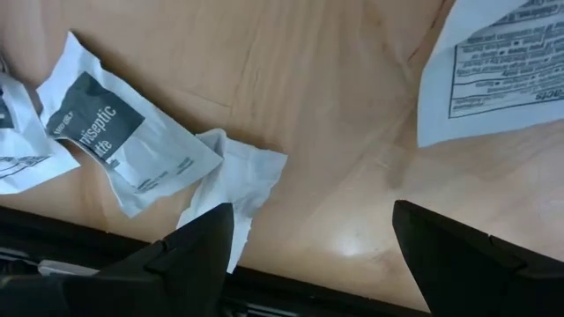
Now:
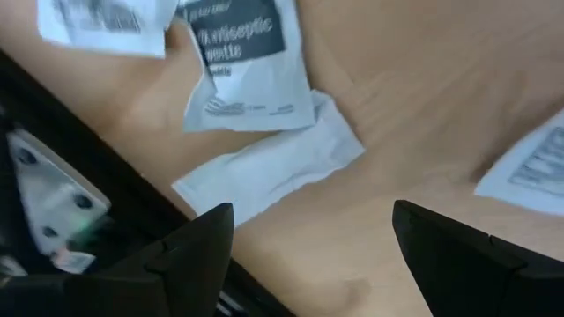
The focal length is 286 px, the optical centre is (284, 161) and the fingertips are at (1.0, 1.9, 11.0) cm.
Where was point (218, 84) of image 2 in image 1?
[120, 172]
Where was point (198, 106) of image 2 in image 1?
[127, 192]
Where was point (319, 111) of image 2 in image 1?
[219, 146]
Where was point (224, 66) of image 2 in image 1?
[111, 158]
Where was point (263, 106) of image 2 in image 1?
[164, 172]
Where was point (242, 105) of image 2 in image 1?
[150, 180]
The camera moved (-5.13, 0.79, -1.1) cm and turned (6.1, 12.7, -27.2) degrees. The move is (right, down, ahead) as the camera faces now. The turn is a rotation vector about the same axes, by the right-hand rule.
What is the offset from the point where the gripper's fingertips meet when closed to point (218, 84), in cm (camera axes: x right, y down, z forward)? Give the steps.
In image 1: (120, 172)
Lens distortion: small
With the camera's turn undone = (120, 172) rotated by (-6.1, -12.7, 27.2) degrees = (34, 100)
Shift in x = 34 - 218 = -184 px
Pixels from centre = 34 - 284 = -250 px
Depth = (focal length × move right - pixels from centre × move ahead) / shift = (286 × (-5.13) - (-250) × (-1.1)) / (-184) = (-1467.18 - 275) / (-184) = -1742.18 / (-184) = 9.5 cm
Right of the camera = (x - centre x) × depth / focal length = (218 - 284) × 9.5 / 286 = -2.2 cm
Down from the camera = (y - centre y) × depth / focal length = (84 - 161) × 9.5 / 286 = -2.6 cm
Offset = (right, down, depth) - fingertips = (-2.2, -2.6, 9.5) - (1.0, 1.9, 11.0) = (-3.2, -4.5, -1.5) cm
Between the fingers? no
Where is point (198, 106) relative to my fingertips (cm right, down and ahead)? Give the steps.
In image 1: (127, 192)
Lens distortion: small
With the camera's turn undone = (127, 192) rotated by (-6.1, -12.7, 27.2) degrees = (29, 124)
Shift in x = 29 - 198 = -169 px
Pixels from centre = 29 - 284 = -255 px
Depth = (focal length × move right - pixels from centre × move ahead) / shift = (286 × (-5.13) - (-255) × (-1.1)) / (-169) = (-1467.18 - 280.5) / (-169) = -1747.68 / (-169) = 10.3 cm
Right of the camera = (x - centre x) × depth / focal length = (198 - 284) × 10.3 / 286 = -3.1 cm
Down from the camera = (y - centre y) × depth / focal length = (106 - 161) × 10.3 / 286 = -2.0 cm
Offset = (right, down, depth) - fingertips = (-3.1, -2.0, 10.3) - (1.0, 1.9, 11.0) = (-4.1, -3.9, -0.7) cm
Between the fingers? no
